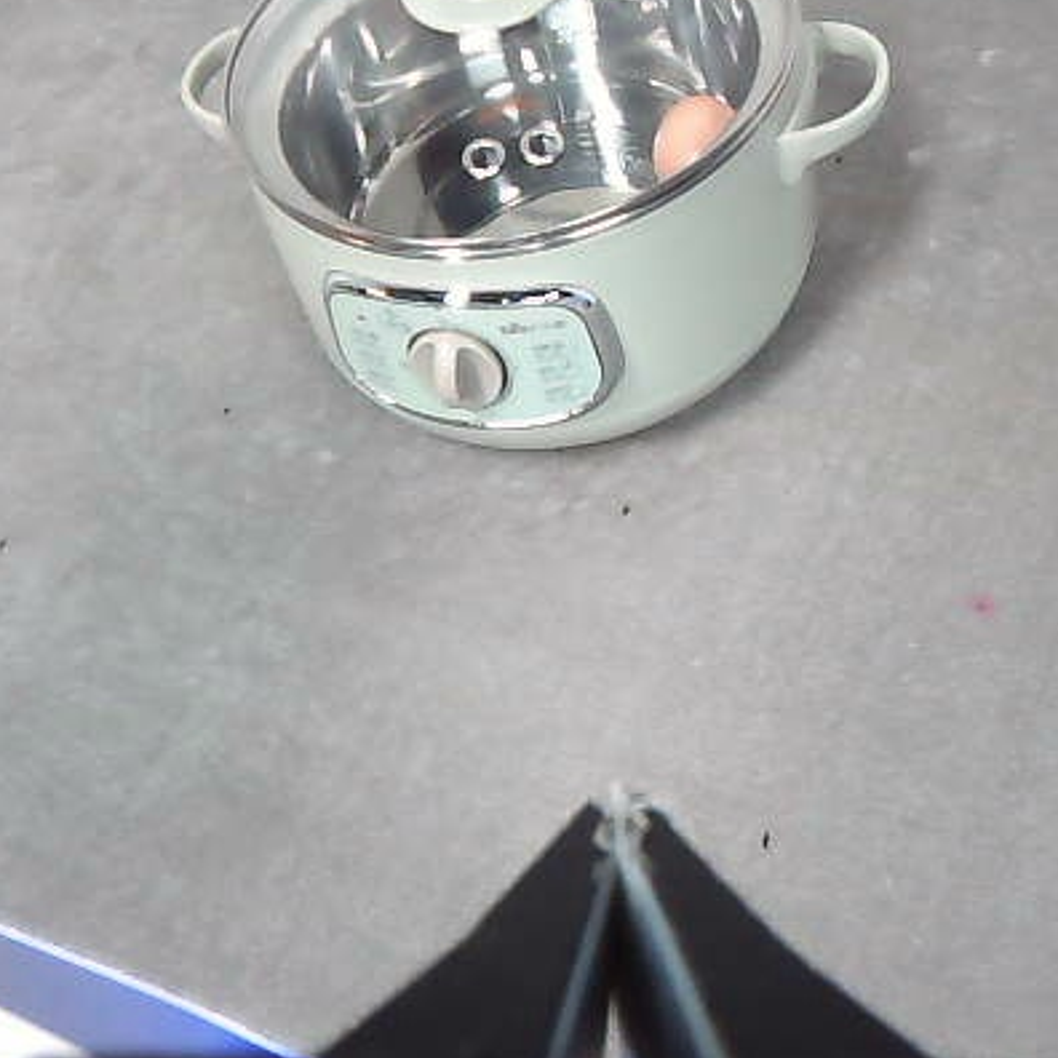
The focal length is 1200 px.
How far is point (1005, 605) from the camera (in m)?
0.485
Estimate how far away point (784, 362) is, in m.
0.563
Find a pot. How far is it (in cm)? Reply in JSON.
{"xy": [535, 172], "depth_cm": 59.2}
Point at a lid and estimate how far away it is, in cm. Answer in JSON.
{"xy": [452, 108], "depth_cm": 57.0}
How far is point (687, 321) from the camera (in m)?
0.488
